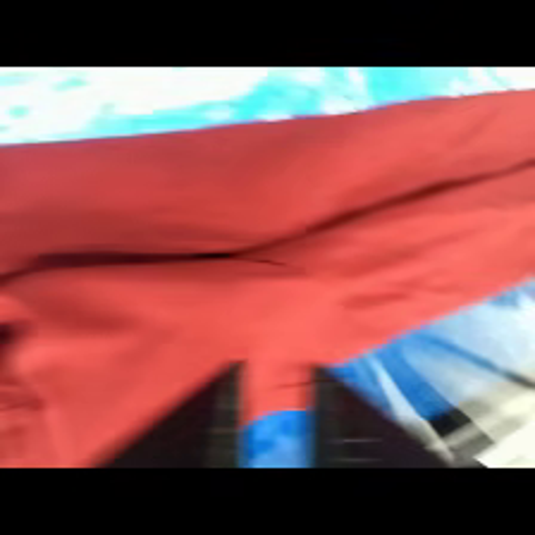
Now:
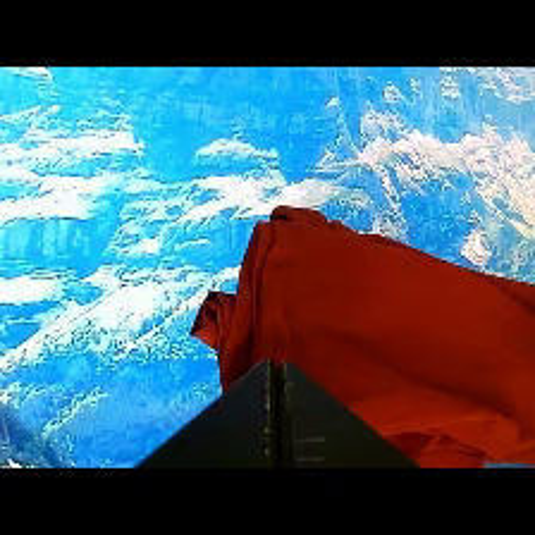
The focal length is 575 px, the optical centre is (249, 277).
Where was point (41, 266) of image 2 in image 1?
out of view
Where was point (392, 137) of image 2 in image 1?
out of view
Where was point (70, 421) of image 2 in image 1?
out of view
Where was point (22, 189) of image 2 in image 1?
out of view
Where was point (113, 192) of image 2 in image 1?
out of view
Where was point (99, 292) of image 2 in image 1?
out of view
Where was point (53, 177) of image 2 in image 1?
out of view
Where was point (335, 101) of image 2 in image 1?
out of view
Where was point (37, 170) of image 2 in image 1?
out of view
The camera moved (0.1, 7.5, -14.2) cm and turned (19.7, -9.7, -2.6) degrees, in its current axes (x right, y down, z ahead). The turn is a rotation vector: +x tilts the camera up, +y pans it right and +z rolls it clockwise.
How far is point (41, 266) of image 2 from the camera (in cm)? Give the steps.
Match in image 1: out of view, so can't triangulate
Depth: about 45.3 cm
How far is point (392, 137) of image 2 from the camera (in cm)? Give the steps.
Match in image 1: out of view, so can't triangulate
Depth: about 59.8 cm
